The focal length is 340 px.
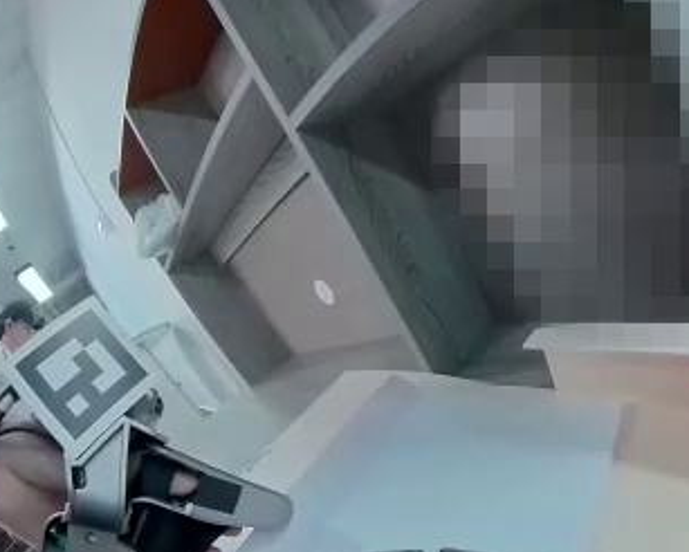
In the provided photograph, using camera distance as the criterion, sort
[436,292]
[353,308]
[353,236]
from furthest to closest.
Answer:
[353,308]
[436,292]
[353,236]

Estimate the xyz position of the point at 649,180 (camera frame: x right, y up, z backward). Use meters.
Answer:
(0.235, 0.098, -0.214)

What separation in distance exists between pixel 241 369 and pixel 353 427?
570 millimetres

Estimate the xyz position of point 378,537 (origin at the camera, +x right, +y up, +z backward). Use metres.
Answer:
(0.014, -0.161, -0.169)

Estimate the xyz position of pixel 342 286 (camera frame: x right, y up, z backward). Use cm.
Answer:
(-0.4, -1.6, -58.0)

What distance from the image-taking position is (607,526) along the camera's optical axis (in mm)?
94

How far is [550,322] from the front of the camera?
32.9 cm

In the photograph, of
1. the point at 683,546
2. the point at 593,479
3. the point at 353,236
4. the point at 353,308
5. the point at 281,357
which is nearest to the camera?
the point at 683,546

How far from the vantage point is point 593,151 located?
9.55 inches

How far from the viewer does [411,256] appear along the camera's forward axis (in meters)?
0.33

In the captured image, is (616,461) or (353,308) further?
(353,308)

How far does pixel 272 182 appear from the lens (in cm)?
55.7

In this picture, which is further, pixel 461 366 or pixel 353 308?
pixel 353 308

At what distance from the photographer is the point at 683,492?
0.08 meters

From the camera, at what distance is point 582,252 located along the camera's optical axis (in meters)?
0.28

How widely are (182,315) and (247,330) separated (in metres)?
0.78

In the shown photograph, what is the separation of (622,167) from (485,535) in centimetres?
29.8

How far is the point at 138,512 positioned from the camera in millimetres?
167

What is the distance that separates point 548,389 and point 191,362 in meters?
2.08

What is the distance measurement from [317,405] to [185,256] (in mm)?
521

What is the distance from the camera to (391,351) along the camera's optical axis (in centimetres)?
48.5

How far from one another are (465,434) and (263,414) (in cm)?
43.1

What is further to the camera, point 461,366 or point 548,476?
point 461,366
